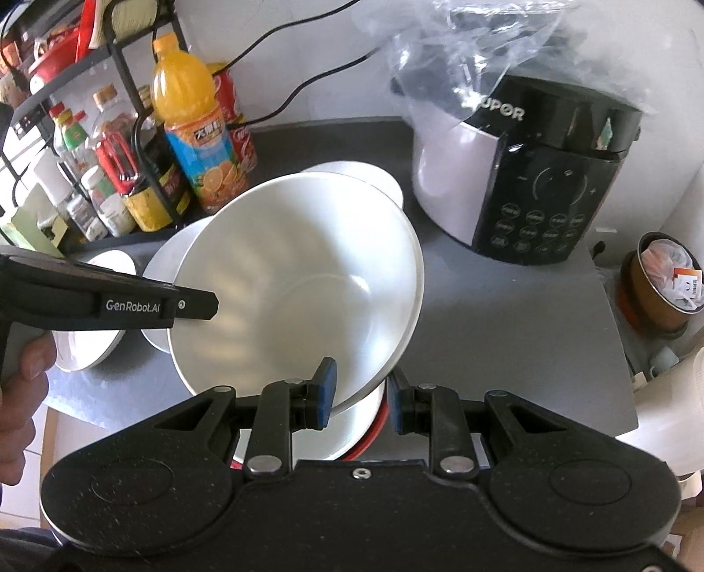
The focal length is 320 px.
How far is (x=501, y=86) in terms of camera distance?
19.7 centimetres

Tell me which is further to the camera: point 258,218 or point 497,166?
point 497,166

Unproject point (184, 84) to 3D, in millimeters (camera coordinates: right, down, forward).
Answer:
(-211, -244, 290)

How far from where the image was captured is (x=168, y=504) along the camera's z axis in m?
0.039

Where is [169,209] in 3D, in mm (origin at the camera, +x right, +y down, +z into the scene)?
(-274, -116, 400)

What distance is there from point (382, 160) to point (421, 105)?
0.805 ft

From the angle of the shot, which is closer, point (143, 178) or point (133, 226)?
point (143, 178)

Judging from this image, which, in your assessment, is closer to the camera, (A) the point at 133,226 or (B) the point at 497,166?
(B) the point at 497,166

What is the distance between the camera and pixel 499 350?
0.332 metres

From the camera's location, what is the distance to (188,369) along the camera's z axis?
144mm

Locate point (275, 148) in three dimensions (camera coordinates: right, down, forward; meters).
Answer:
(-0.157, -0.258, 0.544)

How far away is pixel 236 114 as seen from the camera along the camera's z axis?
454mm

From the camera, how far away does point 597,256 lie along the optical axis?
2.549 feet

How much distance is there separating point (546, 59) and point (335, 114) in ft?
1.347

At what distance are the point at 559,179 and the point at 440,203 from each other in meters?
0.152

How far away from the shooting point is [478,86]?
0.650 ft

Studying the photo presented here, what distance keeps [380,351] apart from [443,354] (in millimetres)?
185

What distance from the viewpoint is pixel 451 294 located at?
14.75 inches

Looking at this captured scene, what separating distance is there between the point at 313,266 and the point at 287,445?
15.8 centimetres

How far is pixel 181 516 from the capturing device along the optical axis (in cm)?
3.8

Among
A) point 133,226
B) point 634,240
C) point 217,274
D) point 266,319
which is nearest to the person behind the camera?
point 217,274

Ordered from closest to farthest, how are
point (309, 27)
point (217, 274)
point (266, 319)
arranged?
point (217, 274) → point (266, 319) → point (309, 27)

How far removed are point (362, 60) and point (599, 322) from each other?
1.575 feet
